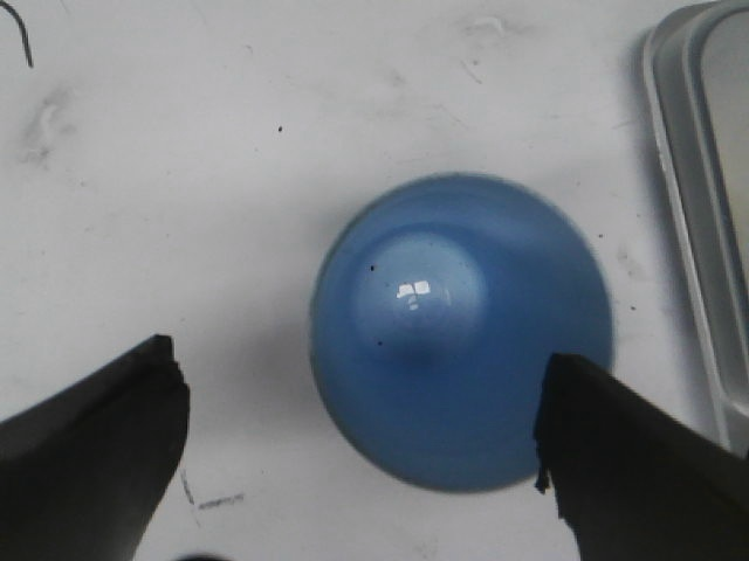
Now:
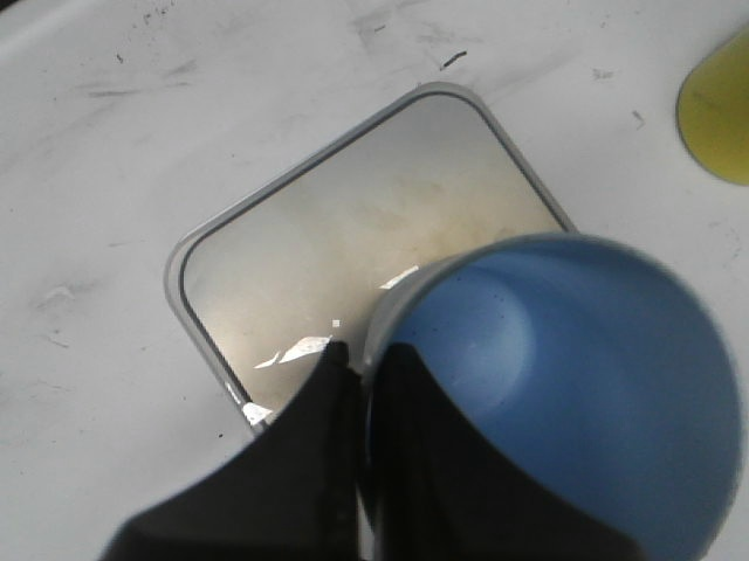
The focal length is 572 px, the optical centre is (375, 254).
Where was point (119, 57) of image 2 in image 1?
out of view
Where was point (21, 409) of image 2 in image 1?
[414, 127]
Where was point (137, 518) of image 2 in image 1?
on the gripper
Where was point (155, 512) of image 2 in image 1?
on the gripper
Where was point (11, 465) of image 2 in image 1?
[385, 178]
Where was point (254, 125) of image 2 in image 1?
out of view
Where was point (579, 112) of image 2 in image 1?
out of view
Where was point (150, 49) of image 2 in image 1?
out of view
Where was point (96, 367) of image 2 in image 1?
[502, 116]
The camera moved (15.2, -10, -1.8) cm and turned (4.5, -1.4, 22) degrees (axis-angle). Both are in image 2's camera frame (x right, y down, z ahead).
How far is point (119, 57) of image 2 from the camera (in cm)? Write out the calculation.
In image 1: out of view, so can't triangulate
Depth ≈ 26.0 cm
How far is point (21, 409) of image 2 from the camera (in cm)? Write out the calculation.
In image 1: (414, 127)
Lens distortion: small
With the camera's turn undone = (414, 127) rotated by (-4.5, 1.4, -22) degrees = (386, 164)
Shift in x = 386 - 21 = 365 px
Pixels from centre = 386 - 375 = 11 px
Depth = (focal length × move right - pixels from centre × move ahead) / shift = (572 × 15.2 - 11 × (-1.8)) / 365 = (8694.4 - (-19.8)) / 365 = 8714.2 / 365 = 23.9 cm
